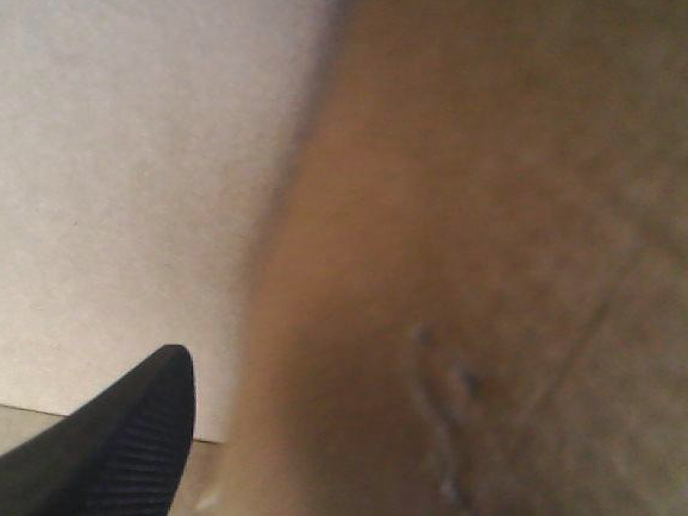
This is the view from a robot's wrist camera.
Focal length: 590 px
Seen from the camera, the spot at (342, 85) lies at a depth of 157 mm.
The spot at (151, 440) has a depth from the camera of 100 mm.
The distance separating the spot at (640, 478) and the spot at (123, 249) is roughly 149 mm.
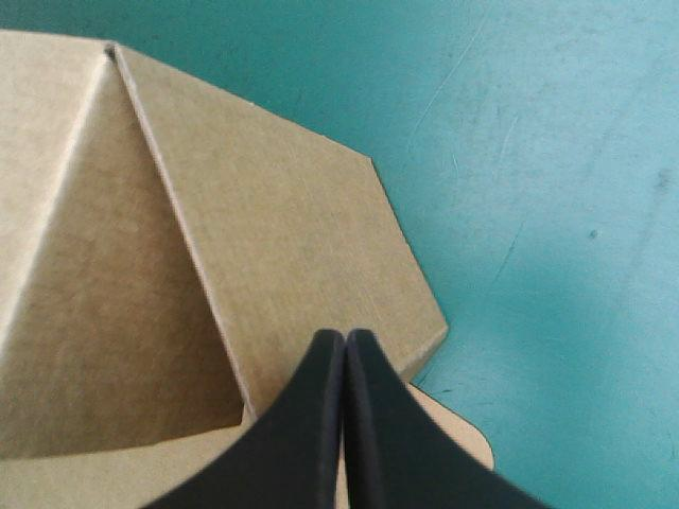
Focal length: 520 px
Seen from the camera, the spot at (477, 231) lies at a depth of 271 mm.
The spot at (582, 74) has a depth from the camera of 254 mm.
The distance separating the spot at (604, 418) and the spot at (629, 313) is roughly 51 mm.
